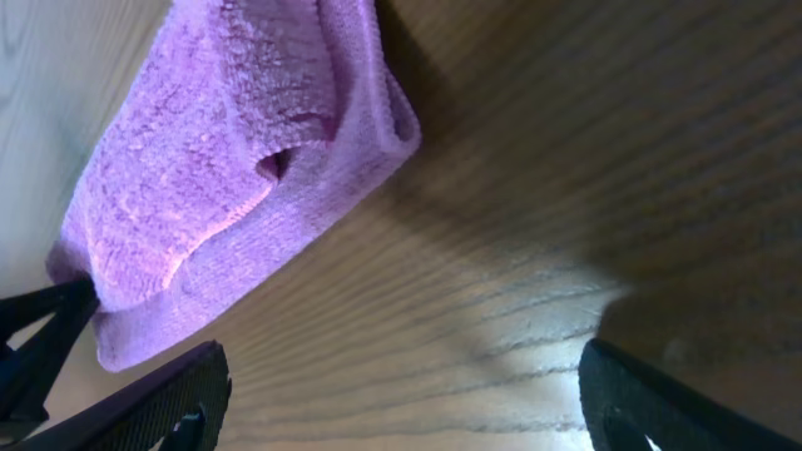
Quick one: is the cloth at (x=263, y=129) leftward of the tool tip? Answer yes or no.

Yes.

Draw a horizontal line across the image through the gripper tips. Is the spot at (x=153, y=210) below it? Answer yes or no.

No.

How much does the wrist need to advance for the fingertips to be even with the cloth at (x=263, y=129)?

Around 0.043 m forward.

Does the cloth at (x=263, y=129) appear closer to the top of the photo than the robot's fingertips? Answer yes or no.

Yes.

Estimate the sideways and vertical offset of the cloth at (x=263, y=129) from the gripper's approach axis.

It's 0.038 m left and 0.048 m up in the gripper's frame.

